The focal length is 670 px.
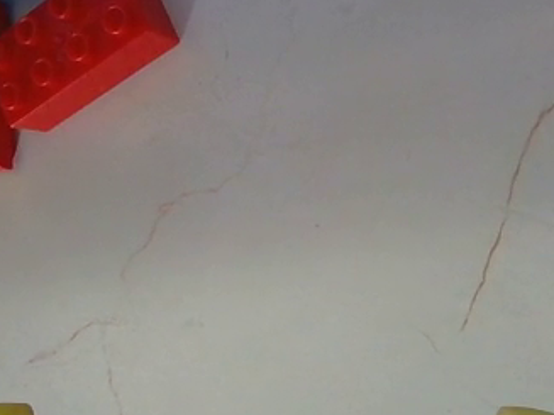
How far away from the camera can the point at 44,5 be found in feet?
0.711

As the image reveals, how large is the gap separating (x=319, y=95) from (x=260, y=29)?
0.030 metres

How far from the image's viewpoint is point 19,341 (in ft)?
0.817

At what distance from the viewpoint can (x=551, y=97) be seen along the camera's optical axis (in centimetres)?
17.9

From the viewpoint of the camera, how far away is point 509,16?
0.183m

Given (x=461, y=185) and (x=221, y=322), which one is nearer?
(x=461, y=185)

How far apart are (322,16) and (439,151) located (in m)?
0.055

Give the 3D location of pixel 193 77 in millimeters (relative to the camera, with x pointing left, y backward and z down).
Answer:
(28, -220, -43)

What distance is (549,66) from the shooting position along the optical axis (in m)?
0.179

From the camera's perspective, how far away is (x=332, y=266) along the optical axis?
0.665ft

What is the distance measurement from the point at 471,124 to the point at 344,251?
5.2cm

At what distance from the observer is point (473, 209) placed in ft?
0.614

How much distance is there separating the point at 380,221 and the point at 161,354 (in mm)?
88

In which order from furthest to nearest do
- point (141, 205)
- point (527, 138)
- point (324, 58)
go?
1. point (141, 205)
2. point (324, 58)
3. point (527, 138)

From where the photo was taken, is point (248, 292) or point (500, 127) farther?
point (248, 292)

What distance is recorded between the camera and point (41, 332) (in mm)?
245

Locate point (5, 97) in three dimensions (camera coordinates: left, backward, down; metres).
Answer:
(0.092, -0.221, -0.037)

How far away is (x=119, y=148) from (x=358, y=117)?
0.281 ft

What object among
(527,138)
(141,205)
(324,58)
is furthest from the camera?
(141,205)

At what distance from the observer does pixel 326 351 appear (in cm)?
20.4

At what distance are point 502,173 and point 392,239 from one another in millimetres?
36

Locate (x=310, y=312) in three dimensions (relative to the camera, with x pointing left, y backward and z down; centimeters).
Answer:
(-1.0, -20.6, 3.2)

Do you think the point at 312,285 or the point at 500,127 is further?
the point at 312,285
